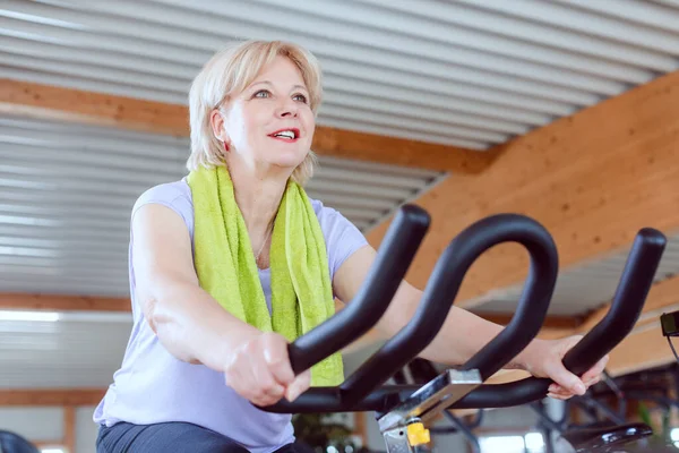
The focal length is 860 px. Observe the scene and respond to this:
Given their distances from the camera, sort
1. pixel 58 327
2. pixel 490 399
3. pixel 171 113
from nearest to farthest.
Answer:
pixel 490 399, pixel 171 113, pixel 58 327

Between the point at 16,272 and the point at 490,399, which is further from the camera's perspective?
the point at 16,272

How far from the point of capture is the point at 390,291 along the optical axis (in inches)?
32.4

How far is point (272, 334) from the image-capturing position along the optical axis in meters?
0.87

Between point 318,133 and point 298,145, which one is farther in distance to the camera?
point 318,133

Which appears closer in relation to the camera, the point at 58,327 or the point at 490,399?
the point at 490,399

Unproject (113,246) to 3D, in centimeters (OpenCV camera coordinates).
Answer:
(-228, 20, 872)

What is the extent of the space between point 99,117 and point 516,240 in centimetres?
522

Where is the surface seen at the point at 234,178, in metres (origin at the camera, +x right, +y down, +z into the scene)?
(-0.19, -0.09, 1.58)

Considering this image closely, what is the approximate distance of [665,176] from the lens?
19.1 feet

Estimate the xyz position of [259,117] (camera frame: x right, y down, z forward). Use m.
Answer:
(-0.14, -0.19, 1.50)

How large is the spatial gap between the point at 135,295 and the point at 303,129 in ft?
1.33

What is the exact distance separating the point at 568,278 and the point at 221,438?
33.8 ft

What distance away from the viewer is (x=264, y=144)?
1.49 meters

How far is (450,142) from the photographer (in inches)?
285

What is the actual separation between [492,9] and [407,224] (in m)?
4.58

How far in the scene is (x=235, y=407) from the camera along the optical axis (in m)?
1.34

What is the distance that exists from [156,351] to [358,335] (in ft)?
1.98

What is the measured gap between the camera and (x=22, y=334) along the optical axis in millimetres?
11461

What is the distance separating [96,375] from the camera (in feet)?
47.7

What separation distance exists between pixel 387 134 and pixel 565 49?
5.53 ft

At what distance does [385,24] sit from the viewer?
5102mm

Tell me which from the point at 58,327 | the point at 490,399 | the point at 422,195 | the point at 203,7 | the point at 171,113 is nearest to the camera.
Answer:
the point at 490,399
